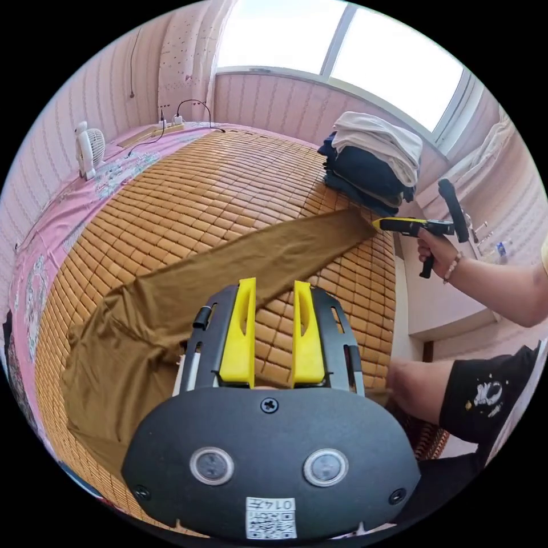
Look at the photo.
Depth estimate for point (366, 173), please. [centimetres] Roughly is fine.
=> 39 centimetres
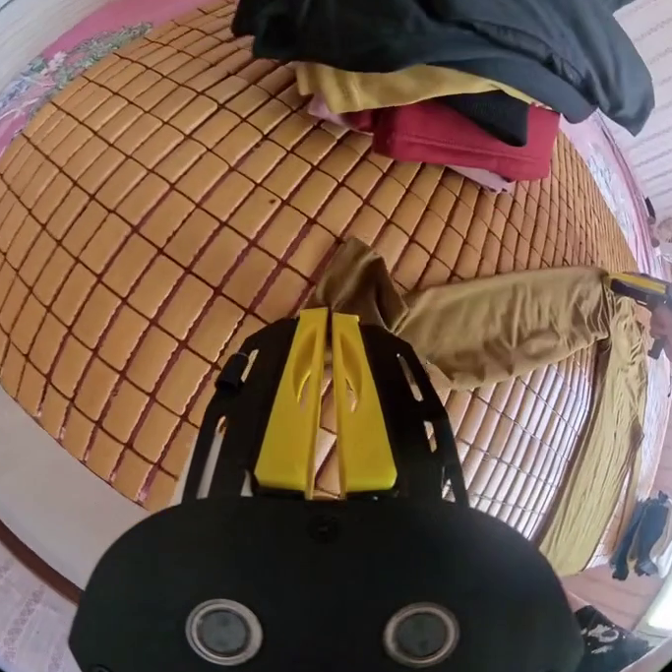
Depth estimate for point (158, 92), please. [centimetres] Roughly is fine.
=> 17 centimetres
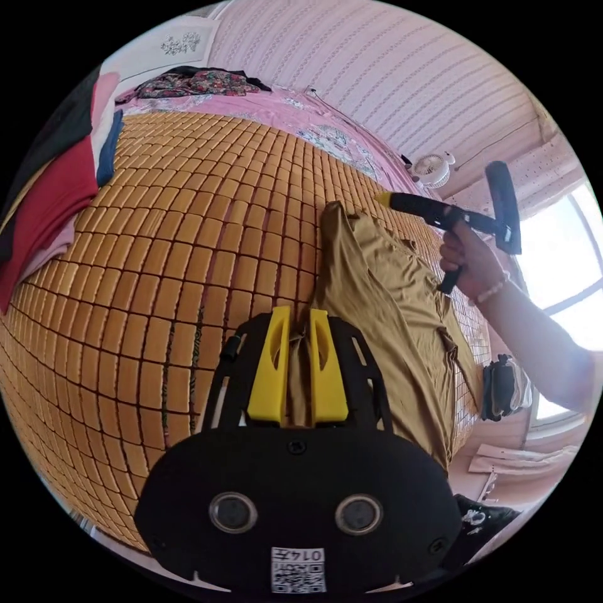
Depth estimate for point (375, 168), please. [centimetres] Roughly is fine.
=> 60 centimetres
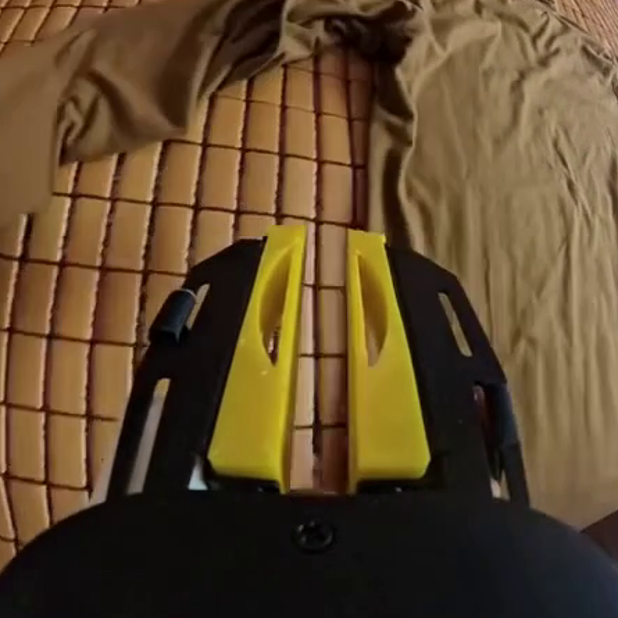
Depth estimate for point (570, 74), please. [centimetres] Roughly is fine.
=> 41 centimetres
